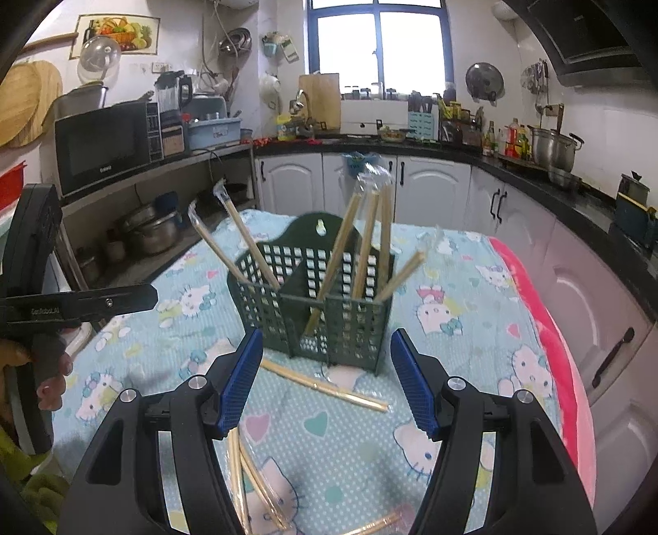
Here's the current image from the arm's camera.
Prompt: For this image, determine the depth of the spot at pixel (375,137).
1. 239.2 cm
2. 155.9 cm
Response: 2.

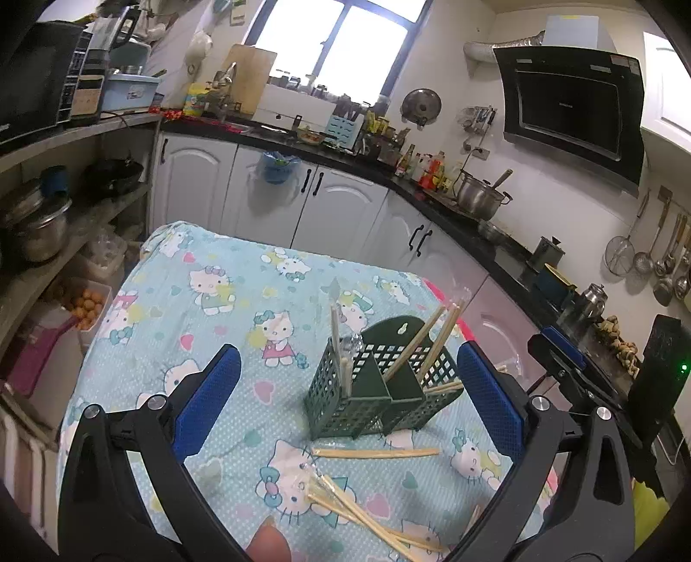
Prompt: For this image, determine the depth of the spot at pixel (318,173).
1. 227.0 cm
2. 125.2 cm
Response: 2.

